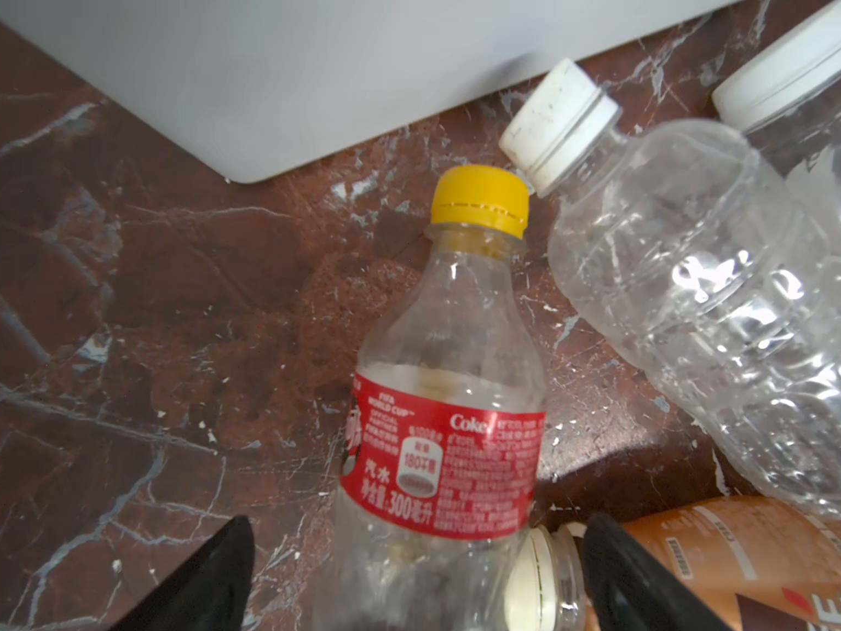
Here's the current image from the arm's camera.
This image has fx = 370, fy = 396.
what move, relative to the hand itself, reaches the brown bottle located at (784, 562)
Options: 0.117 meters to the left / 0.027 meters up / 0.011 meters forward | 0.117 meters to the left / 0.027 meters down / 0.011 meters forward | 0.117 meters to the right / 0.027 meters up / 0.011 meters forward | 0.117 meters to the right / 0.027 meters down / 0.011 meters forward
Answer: 0.117 meters to the right / 0.027 meters down / 0.011 meters forward
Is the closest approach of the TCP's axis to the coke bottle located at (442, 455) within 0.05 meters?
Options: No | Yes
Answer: Yes
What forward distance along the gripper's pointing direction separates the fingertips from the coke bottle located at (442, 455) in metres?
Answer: 0.006 meters
